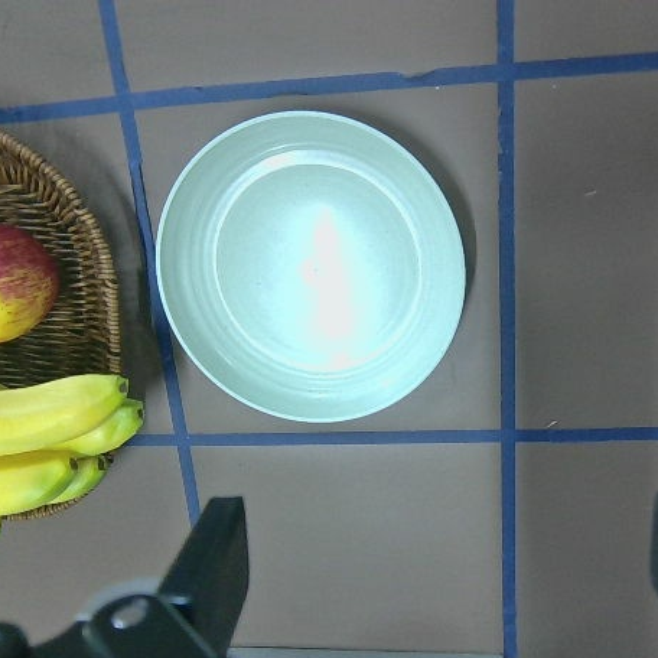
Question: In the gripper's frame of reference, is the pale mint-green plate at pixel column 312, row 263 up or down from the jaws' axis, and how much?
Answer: Move the gripper 3.2 cm up.

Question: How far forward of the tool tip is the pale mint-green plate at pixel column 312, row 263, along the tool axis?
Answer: 29.1 cm ahead.

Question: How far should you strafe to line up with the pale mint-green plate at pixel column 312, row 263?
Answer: Something like 7.5 cm to the left.

